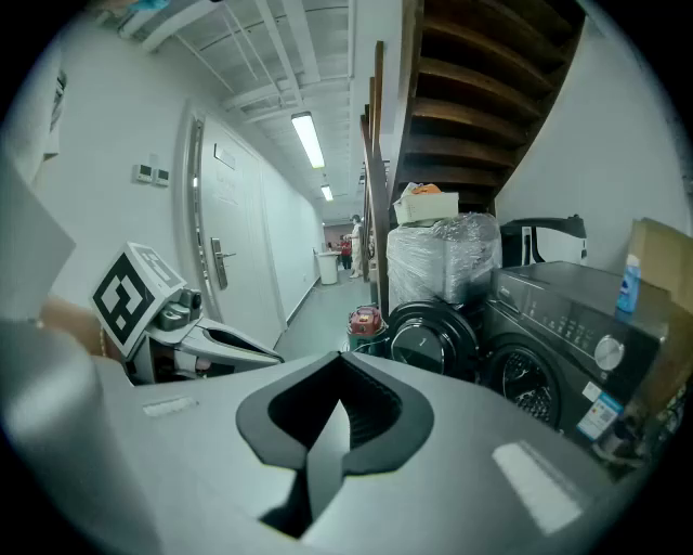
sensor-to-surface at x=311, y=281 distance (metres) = 3.62
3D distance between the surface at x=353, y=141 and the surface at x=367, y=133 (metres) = 1.00
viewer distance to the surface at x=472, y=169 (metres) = 1.12
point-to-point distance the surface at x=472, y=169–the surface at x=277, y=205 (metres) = 2.28
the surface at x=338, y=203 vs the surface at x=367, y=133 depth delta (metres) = 3.21
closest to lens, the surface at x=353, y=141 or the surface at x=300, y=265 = surface at x=353, y=141
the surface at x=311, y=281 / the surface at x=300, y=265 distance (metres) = 0.76
